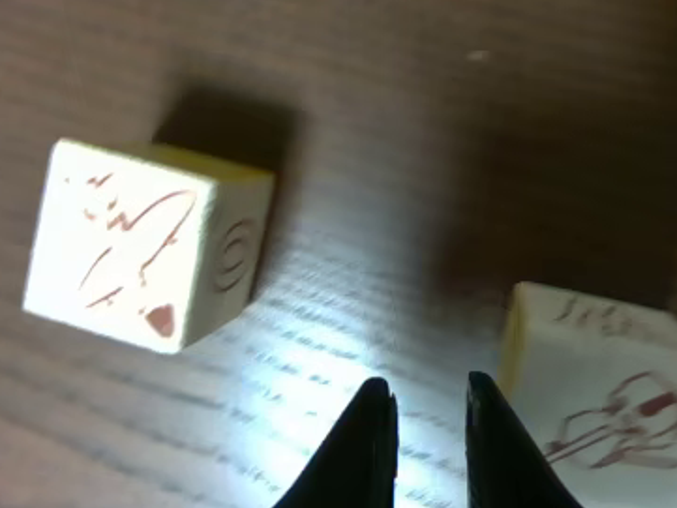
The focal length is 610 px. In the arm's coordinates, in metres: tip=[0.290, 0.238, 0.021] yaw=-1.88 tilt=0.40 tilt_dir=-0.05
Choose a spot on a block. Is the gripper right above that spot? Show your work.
Block: pixel (152, 214)
Where the gripper would land: (432, 365)
Gap right in the image ≈ -0.044 m
Gap up in the image ≈ 0.033 m
Image right, in the arm's axes = (cos(yaw), sin(yaw)) = (cos(-1.88), sin(-1.88)) = (-0.304, -0.953)
Image up, in the arm's axes = (-sin(yaw), cos(yaw)) = (0.953, -0.304)
Move = gap right * image right + gap up * image up = -0.044 * (-0.304, -0.953) + 0.033 * (0.953, -0.304) = (0.045, 0.032) m
Goal = tip + move = (0.290, 0.238) + (0.045, 0.032) = (0.335, 0.270) m
Length of the move = sqrt(0.045^2 + 0.032^2) = 0.055 m
Lined up (within 0.02 m)? 0.055 >= 0.02, so no
